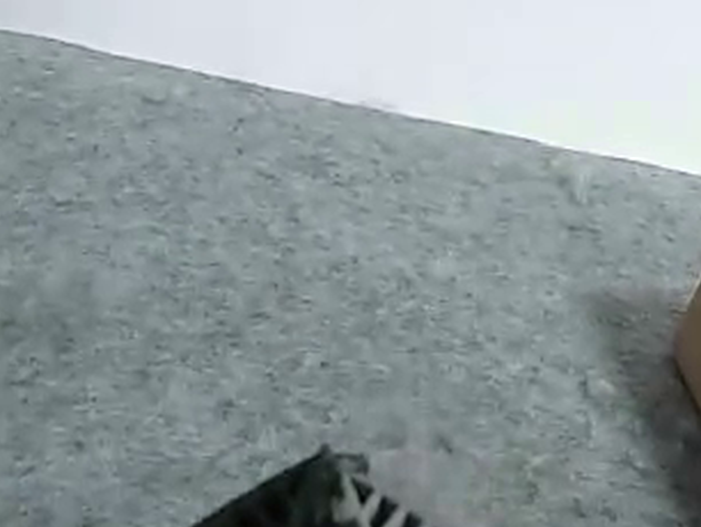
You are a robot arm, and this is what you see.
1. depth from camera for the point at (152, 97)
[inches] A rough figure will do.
Close to 17 in.
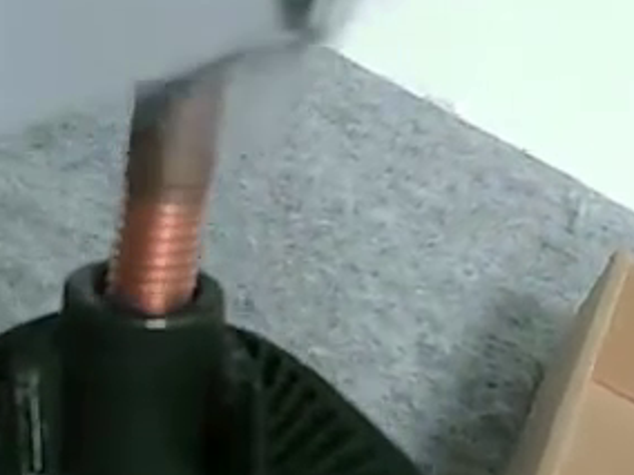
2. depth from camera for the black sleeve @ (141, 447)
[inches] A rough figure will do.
Close to 4 in.
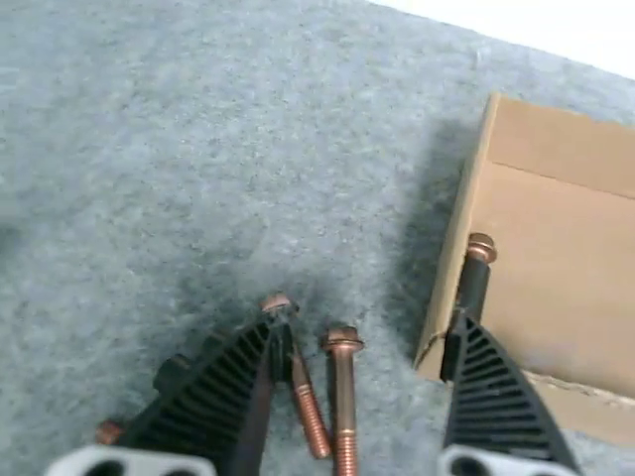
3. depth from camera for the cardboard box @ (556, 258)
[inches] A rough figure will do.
Close to 10 in.
